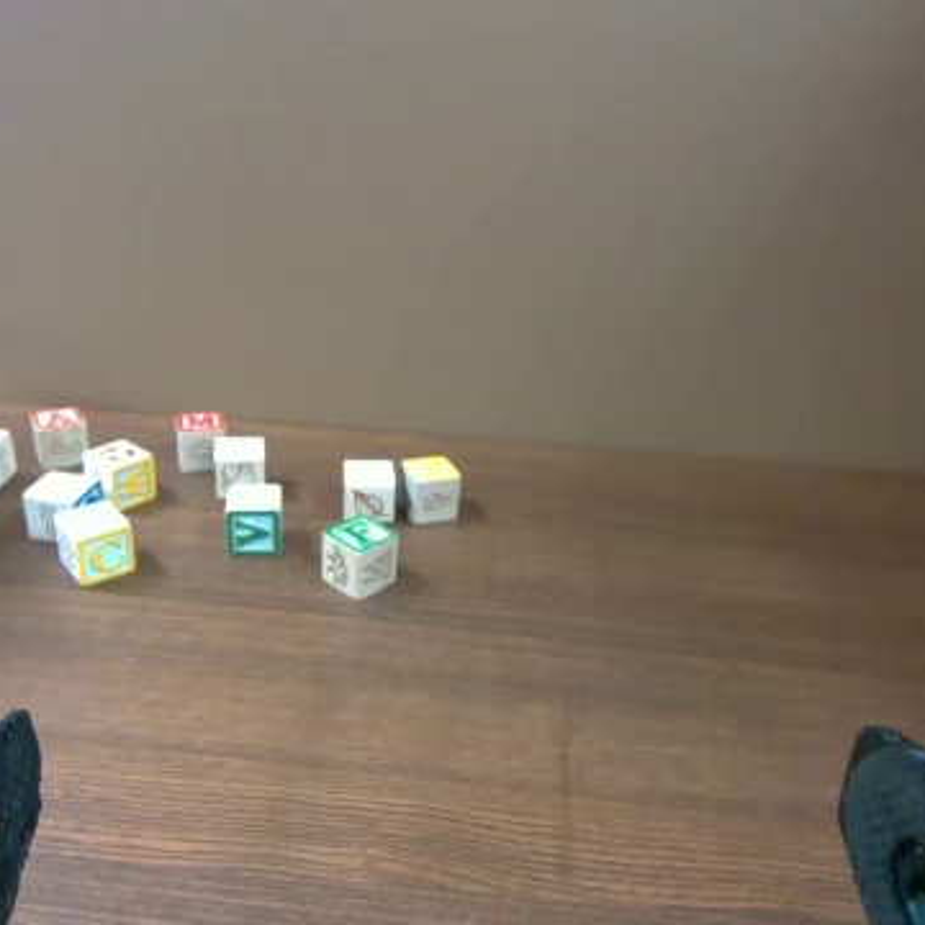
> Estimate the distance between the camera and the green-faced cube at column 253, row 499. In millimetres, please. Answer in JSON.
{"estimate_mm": 470}
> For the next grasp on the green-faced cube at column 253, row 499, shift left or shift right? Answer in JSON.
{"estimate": "left"}
